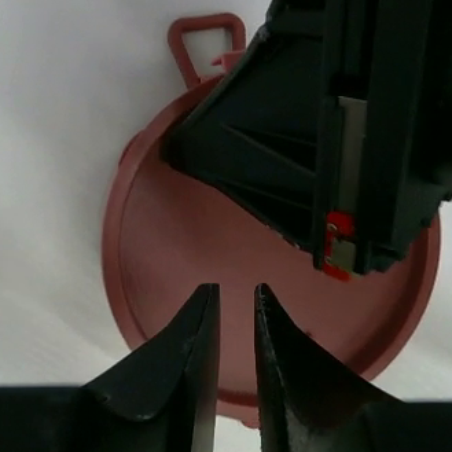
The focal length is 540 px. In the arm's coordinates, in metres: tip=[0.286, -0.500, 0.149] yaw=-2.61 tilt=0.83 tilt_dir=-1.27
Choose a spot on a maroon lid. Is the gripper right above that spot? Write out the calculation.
Maroon lid: pixel (175, 235)
Where the gripper would land: (192, 265)
Error right in the picture ≈ -0.008 m
Error up in the picture ≈ 0.013 m
Picture right, in the arm's axes = (cos(yaw), sin(yaw)) = (cos(-2.61), sin(-2.61)) = (-0.862, -0.507)
Picture up, in the arm's axes = (-sin(yaw), cos(yaw)) = (0.507, -0.862)
Move = error right × picture right + error up × picture up = -0.008 × (-0.862, -0.507) + 0.013 × (0.507, -0.862) = (0.013, -0.007) m
Target = tip + move = (0.286, -0.500) + (0.013, -0.007) = (0.299, -0.507) m
Distance to move = √(0.013² + (-0.007)²) = 0.015 m
Lined up (within 0.02 m)? 0.015 < 0.02, so yes
